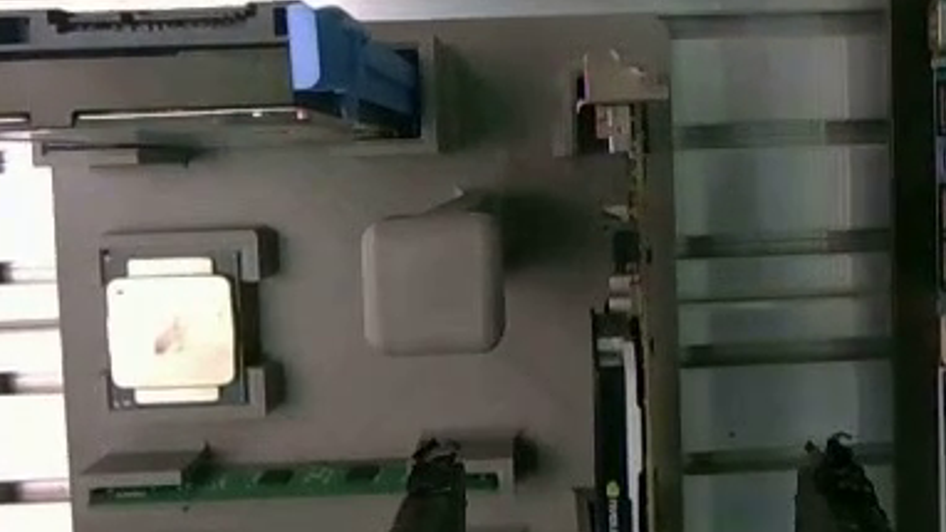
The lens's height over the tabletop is 352 millimeters.
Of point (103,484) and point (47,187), point (103,484) is higher.
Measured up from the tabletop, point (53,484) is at 0 millimeters.
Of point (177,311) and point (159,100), point (159,100) is higher.
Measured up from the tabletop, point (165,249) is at 17 millimeters.
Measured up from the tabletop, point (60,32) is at 155 millimeters.
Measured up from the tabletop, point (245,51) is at 156 millimeters.
